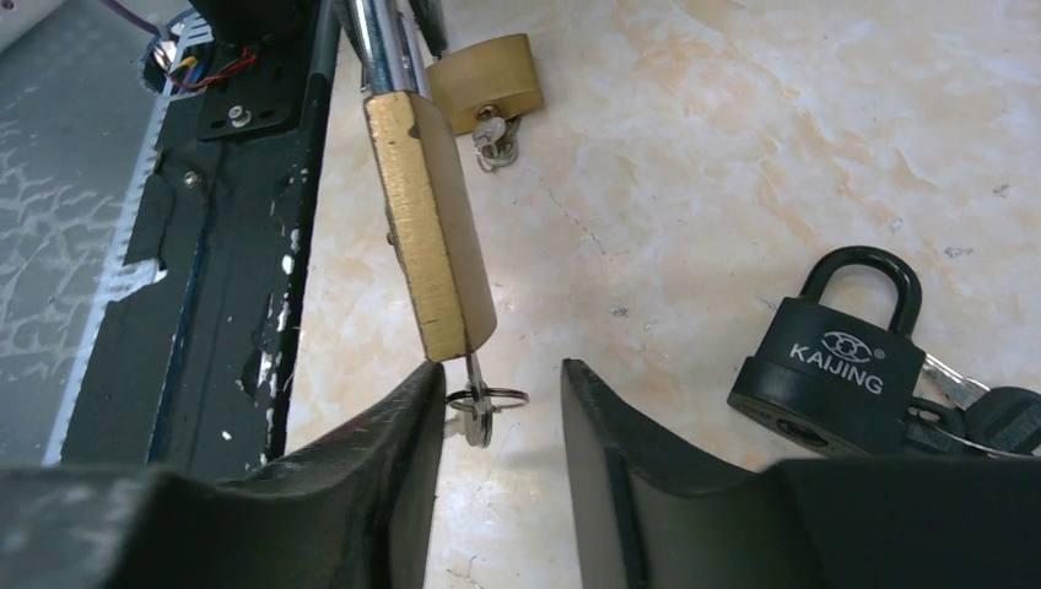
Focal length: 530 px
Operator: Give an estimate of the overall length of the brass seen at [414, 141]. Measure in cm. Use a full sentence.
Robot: The length of the brass seen at [414, 141] is about 5.2 cm.
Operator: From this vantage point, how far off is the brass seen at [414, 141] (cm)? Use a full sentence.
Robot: The distance from the camera to the brass seen at [414, 141] is 10.1 cm.
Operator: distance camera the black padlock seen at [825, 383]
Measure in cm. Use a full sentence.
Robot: Measured from the camera, the black padlock seen at [825, 383] is 18.9 cm away.
